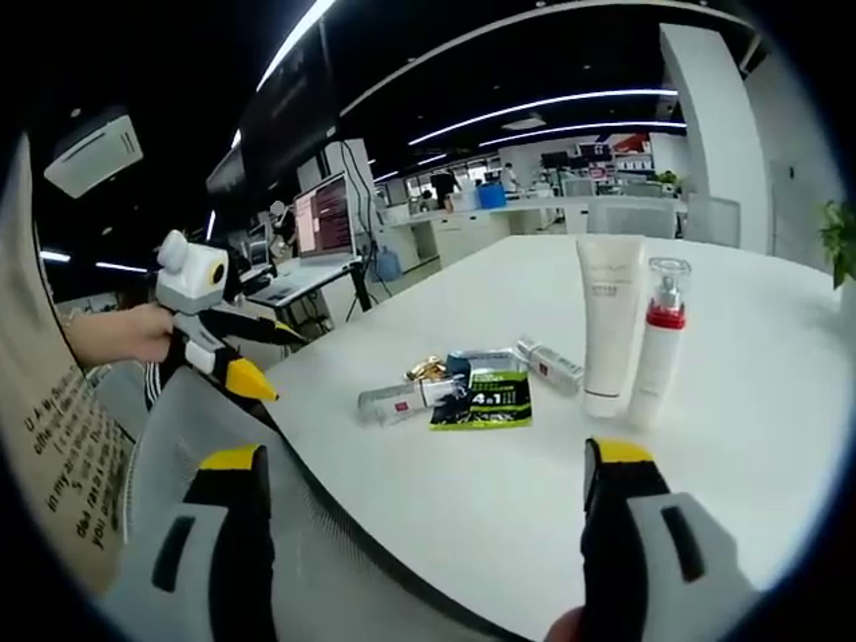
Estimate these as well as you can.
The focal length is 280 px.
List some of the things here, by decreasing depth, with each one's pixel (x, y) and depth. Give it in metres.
computer monitor: [559, 159]; 4.097 m
blue water jug: [387, 266]; 3.684 m
gray mesh chair: [571, 186]; 2.962 m
gray mesh chair: [653, 218]; 0.839 m
computer monitor: [321, 214]; 0.743 m
gold metal object: [432, 368]; 0.414 m
black green packet: [498, 396]; 0.324 m
small white tube: [566, 376]; 0.291 m
white squeeze tube: [611, 265]; 0.188 m

